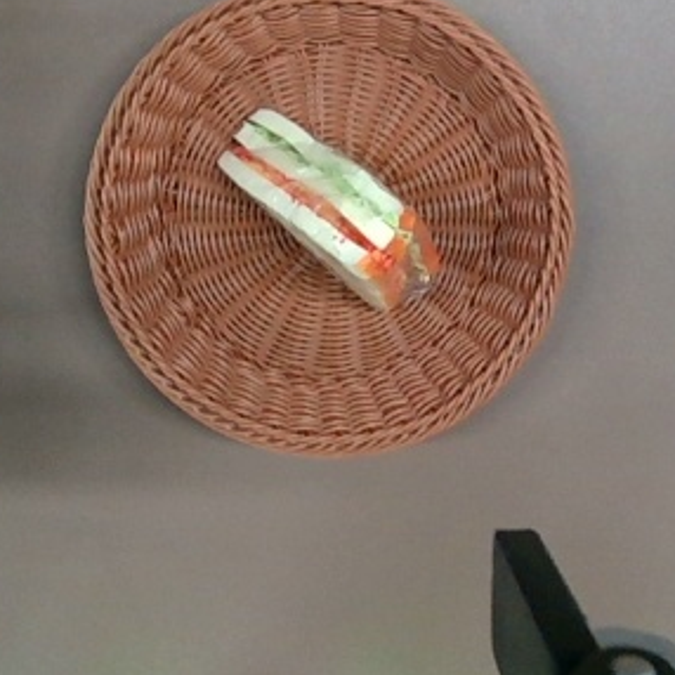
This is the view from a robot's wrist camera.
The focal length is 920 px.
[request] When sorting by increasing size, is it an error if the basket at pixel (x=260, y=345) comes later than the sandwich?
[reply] No
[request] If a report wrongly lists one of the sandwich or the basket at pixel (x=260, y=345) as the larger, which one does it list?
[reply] The sandwich
